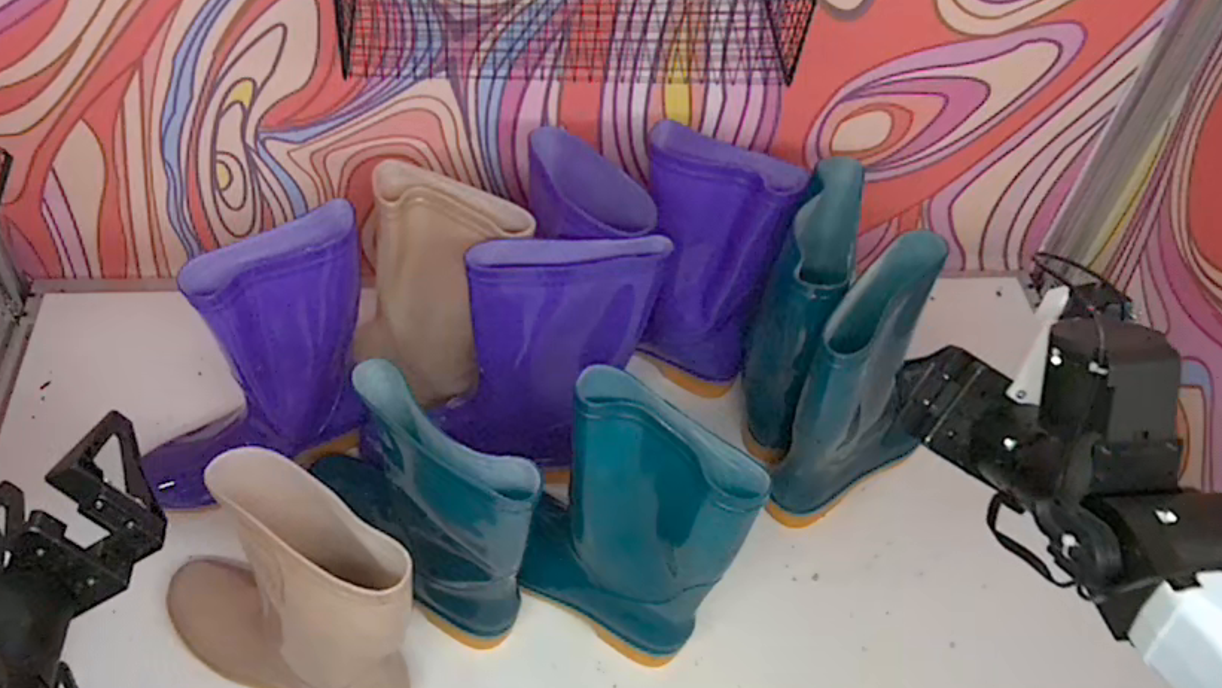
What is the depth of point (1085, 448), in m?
0.59
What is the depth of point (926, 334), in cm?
93.9
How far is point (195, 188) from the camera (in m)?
1.17
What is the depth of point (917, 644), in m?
0.95
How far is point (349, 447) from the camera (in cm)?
104.7
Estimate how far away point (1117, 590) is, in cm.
55.9
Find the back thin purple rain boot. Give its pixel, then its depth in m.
(576, 188), 0.982 m
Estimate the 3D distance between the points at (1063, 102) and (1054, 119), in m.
0.02
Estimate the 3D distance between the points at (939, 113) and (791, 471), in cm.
42.7
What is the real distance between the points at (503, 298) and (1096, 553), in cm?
48.6
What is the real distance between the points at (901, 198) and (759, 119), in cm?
19.8
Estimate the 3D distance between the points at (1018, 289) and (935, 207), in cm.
14.0
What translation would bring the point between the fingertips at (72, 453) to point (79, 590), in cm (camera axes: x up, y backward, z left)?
-6.7, 7.1, -3.1
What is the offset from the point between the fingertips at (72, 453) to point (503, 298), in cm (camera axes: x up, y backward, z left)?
11.2, -26.8, -25.8
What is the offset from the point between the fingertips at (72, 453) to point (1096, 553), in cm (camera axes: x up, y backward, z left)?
-4.6, 8.3, -55.5
